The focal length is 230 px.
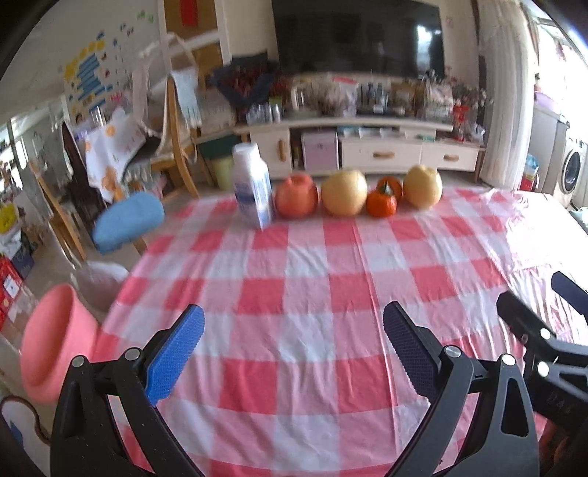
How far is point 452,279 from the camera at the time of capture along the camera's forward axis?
10.13 inches

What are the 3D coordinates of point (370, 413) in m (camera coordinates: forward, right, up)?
(0.155, 0.069, -0.157)

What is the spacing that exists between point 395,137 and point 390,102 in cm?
30.0

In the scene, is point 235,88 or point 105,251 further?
point 235,88

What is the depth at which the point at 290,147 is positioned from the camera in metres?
1.33

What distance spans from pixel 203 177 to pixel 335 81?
3.927ft

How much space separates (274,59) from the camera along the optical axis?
1140 millimetres

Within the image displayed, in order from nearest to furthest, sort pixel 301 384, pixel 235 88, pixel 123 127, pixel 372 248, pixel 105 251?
1. pixel 301 384
2. pixel 372 248
3. pixel 105 251
4. pixel 123 127
5. pixel 235 88

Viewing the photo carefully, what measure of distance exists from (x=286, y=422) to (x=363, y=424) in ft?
0.23

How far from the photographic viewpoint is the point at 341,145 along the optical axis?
4.169 feet

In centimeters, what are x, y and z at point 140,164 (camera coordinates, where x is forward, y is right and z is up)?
(106.9, -92.9, 47.2)

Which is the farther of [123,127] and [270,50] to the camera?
[270,50]

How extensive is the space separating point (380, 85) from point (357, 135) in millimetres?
480

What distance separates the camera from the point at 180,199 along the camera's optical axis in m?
1.54

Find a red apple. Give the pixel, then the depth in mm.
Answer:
[297,196], 368 mm

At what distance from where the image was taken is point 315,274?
298mm

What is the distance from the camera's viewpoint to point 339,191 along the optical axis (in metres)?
0.36

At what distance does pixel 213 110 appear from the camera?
1.26 m
